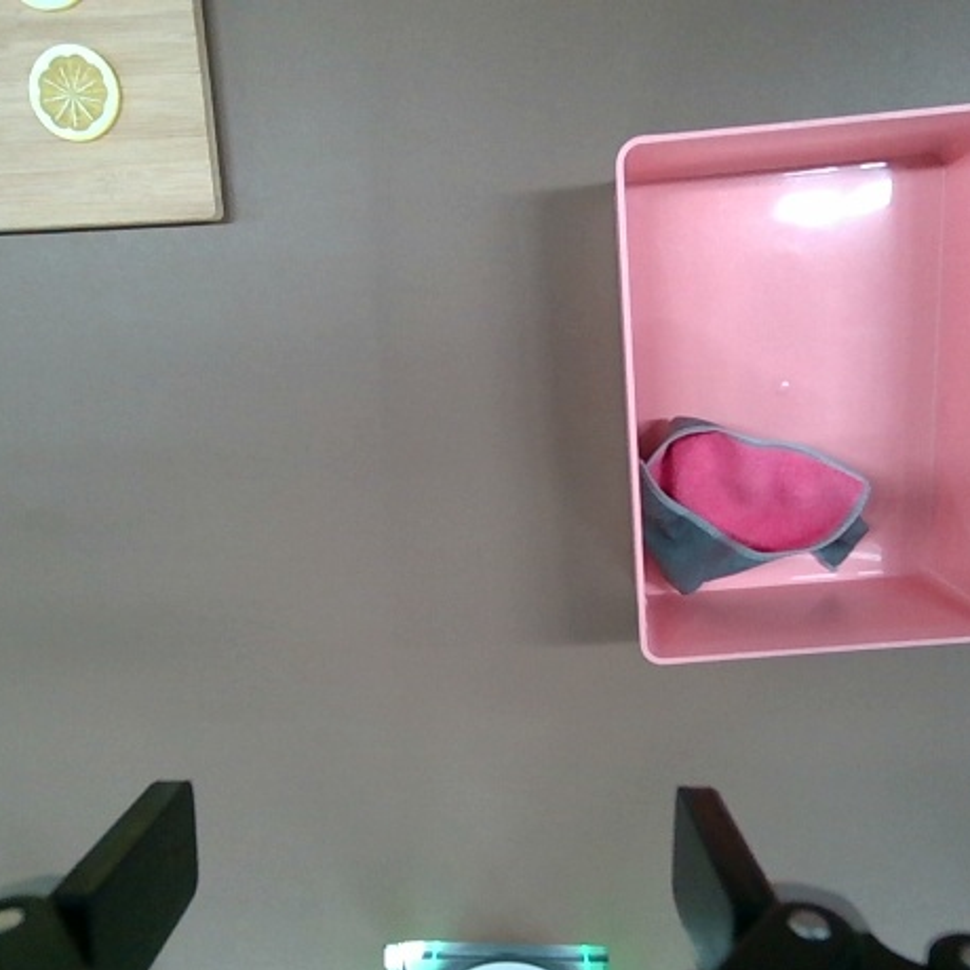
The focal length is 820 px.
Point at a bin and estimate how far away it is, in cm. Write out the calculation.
Position in the image: (831, 129)
Edge pixels: (831, 118), (858, 648)
Span in the image = √((858 − 831)² + (648 − 118)²) = 531 px
Physical span ≈ 32.5 cm
Distance from the camera = focal length × physical span ÷ span in the image = 820 × 32.5 ÷ 531 = 50.2 cm
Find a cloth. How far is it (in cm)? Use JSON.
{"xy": [755, 502], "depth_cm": 58.2}
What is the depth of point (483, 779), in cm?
67.0
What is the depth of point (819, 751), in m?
0.653
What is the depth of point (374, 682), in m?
0.651
